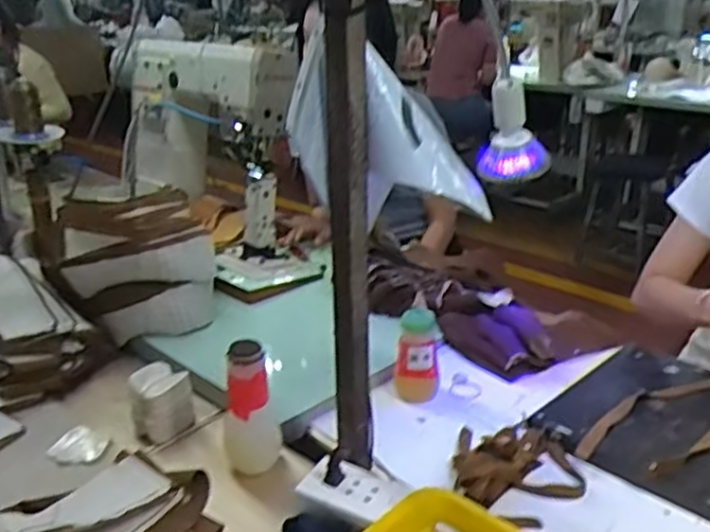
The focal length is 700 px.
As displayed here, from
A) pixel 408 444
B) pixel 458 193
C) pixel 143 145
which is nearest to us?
pixel 458 193

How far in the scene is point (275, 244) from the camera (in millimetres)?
1424

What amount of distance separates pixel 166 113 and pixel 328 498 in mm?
985

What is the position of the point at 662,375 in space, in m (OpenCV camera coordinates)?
(0.457, 0.163, 1.044)

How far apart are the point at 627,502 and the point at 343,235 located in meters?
0.447

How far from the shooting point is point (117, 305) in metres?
1.137

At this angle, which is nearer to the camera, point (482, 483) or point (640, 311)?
point (482, 483)

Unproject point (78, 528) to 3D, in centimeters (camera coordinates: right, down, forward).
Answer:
(-27.3, 25.9, 69.0)

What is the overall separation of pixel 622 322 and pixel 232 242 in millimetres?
756

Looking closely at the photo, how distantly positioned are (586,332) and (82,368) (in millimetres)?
818

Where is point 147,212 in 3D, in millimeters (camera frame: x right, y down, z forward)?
(-333, -86, 1124)

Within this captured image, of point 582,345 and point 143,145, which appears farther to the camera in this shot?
point 143,145

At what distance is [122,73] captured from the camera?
4.828 feet

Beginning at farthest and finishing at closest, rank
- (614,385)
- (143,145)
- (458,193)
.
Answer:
(143,145), (614,385), (458,193)

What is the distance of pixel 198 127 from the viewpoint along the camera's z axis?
1.562m

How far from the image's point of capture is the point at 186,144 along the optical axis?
1.560 metres

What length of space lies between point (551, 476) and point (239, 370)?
1.289 feet

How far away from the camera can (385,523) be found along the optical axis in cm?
74.3

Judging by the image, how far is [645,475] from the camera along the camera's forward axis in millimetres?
800

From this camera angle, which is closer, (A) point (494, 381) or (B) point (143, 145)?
(A) point (494, 381)

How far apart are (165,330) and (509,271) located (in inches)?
25.08

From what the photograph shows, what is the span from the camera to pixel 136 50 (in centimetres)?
152.3

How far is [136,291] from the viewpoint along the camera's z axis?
1136 mm
